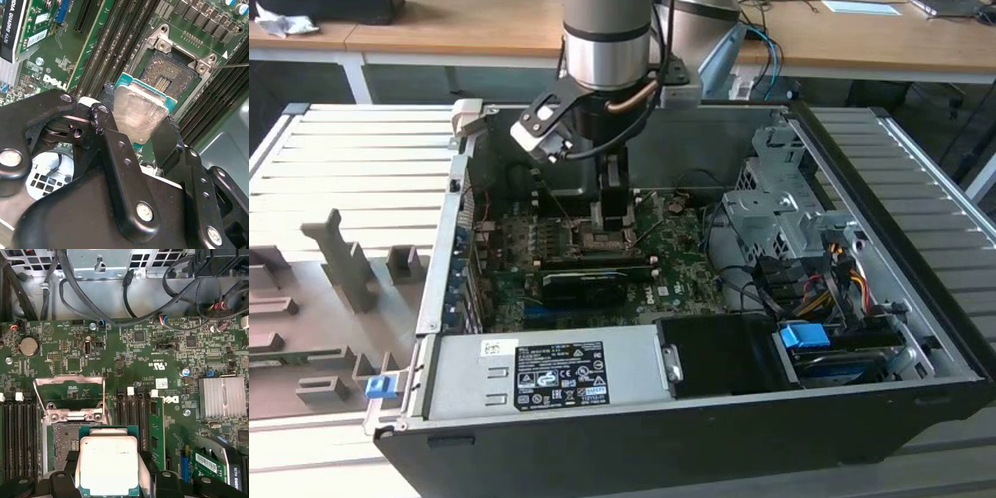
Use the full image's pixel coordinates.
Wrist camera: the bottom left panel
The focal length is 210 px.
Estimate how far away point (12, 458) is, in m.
0.224
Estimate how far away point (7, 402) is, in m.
0.219
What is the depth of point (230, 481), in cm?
15.6
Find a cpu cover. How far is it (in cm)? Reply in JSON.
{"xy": [69, 389], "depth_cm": 23.0}
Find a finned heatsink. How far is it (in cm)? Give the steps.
Position in the image: (222, 396)
Edge pixels: (200, 399), (245, 396)
Span in pixels = √((245 − 200)² + (399 − 396)²) = 45 px
Real span ≈ 4.6 cm
Depth = focal length × real span / span in pixels = 210 × 4.6 / 45 = 21.5 cm
